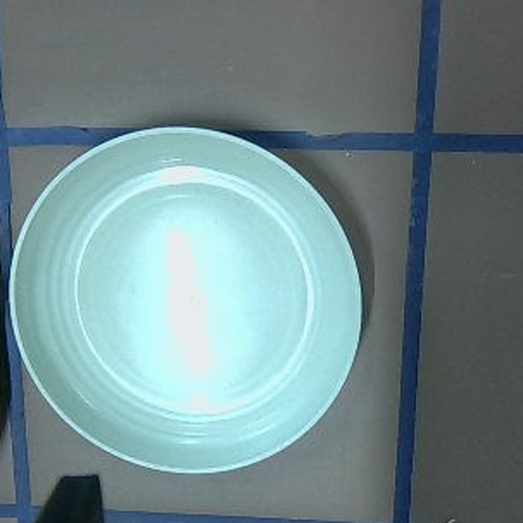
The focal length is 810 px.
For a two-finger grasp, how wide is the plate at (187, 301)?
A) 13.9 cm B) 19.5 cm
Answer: B)
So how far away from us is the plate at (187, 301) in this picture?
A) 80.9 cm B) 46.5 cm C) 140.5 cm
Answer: B)
